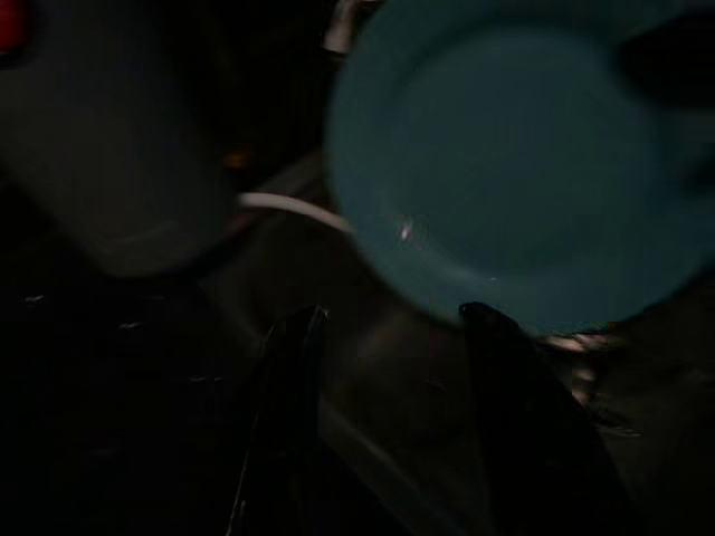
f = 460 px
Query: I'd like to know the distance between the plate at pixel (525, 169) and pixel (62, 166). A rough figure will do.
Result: 237 millimeters.
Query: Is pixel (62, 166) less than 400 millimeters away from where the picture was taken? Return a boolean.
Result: True
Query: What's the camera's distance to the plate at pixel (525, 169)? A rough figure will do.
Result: 237 millimeters.
